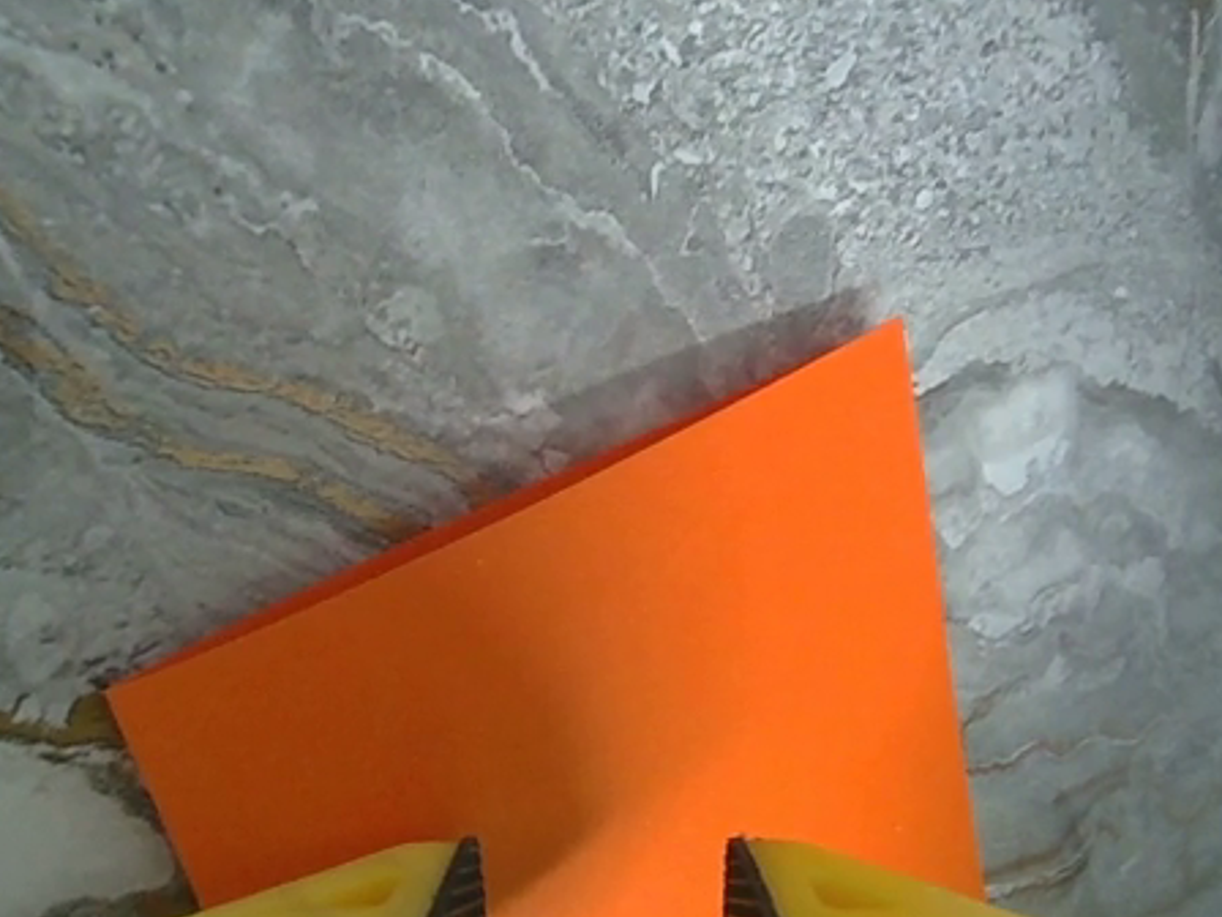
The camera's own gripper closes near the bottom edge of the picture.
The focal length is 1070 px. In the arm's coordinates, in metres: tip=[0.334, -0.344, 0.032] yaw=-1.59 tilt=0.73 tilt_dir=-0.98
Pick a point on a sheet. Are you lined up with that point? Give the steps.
Sheet: pixel (606, 659)
Spot straight below the gripper: (511, 843)
Error right in the image ≈ 0.011 m
Error up in the image ≈ 0.017 m
Image right, in the arm's axes = (cos(yaw), sin(yaw)) = (cos(-1.59), sin(-1.59)) = (-0.019, -1.000)
Image up, in the arm's axes = (-sin(yaw), cos(yaw)) = (1.000, -0.019)
Move = error right × image right + error up × image up = 0.011 × (-0.019, -1.000) + 0.017 × (1.000, -0.019) = (0.017, -0.011) m
New position = tip + move = (0.334, -0.344) + (0.017, -0.011) = (0.351, -0.355) m
Distance to move = √(0.017² + (-0.011)²) = 0.02025 m
Lined up (within 0.02 m)? 0.02025 ≥ 0.02, so no
